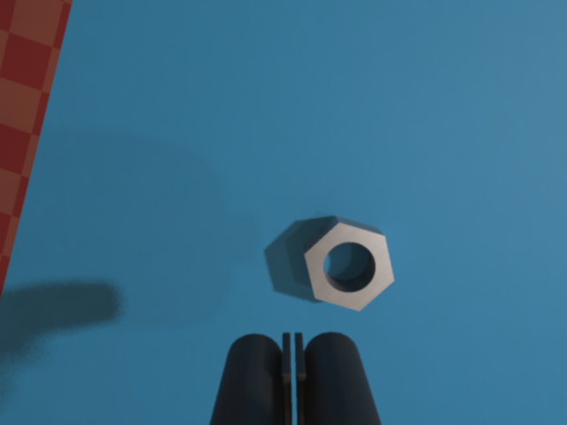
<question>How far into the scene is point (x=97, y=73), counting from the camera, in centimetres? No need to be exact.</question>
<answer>18 cm</answer>
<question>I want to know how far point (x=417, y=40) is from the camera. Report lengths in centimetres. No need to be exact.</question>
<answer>18 cm</answer>
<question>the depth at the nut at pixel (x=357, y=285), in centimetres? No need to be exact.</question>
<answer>19 cm</answer>
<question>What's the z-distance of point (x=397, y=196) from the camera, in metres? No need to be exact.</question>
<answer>0.19 m</answer>
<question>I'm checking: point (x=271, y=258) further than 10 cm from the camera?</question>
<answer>Yes</answer>
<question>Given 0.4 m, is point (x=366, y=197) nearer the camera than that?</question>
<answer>Yes</answer>
